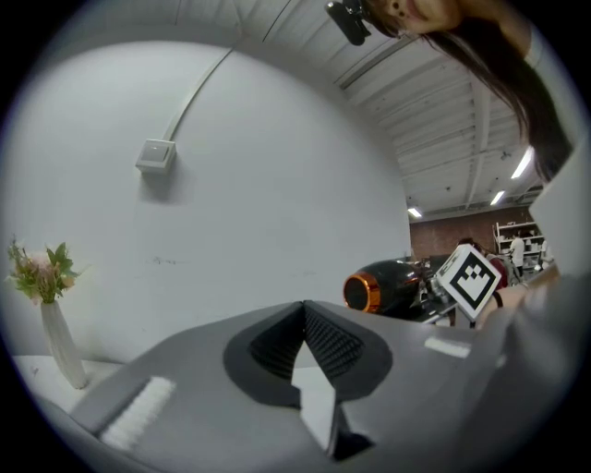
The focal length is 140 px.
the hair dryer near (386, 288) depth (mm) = 141
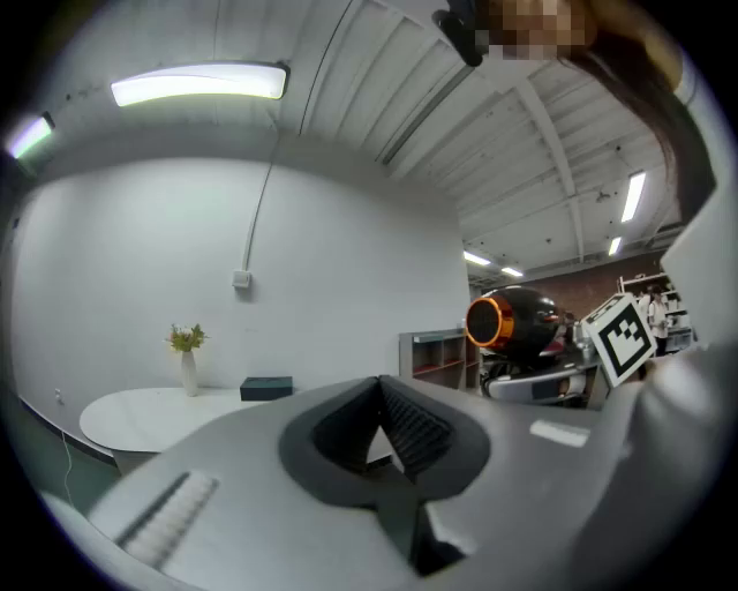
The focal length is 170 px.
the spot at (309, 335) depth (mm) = 924
